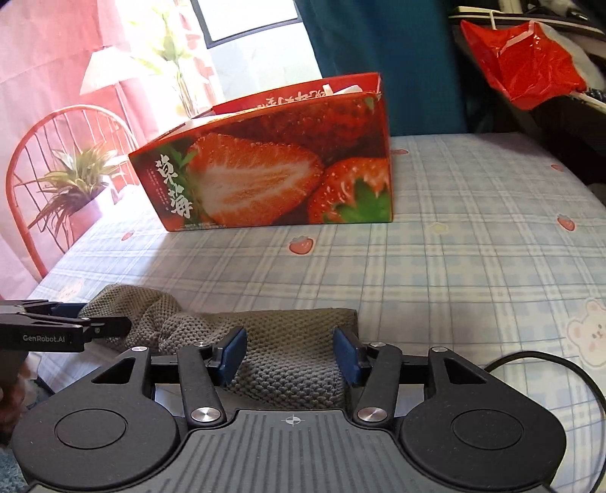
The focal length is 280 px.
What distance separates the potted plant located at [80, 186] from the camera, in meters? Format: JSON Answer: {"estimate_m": 0.530}
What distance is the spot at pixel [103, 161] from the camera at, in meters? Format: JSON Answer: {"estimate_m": 0.580}
